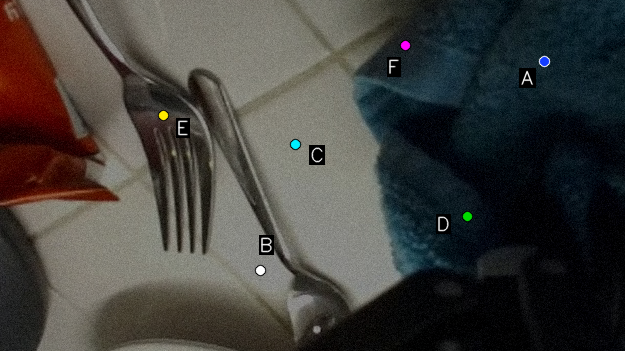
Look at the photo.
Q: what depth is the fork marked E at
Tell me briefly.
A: The z-distance from the camera to the fork marked E is 25.7cm.
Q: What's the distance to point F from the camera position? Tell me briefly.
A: Point F has a depth from the camera of 16.7cm.
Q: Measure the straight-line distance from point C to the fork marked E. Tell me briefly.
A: Between point C and the fork marked E, the distance is 4.5cm.
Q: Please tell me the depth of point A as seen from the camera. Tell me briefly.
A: Point A has a depth from the camera of 15.2cm.
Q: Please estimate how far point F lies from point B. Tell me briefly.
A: distance from point F to point B is roughly 15.5cm
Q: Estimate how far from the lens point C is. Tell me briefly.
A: From where the picture was taken, point C is about 24.7cm away.
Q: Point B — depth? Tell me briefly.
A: From where the picture was taken, point B is about 30.1cm away.
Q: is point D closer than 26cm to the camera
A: yes
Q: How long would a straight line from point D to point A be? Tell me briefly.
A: Measured point to point, point D and point A are 3.7cm apart.
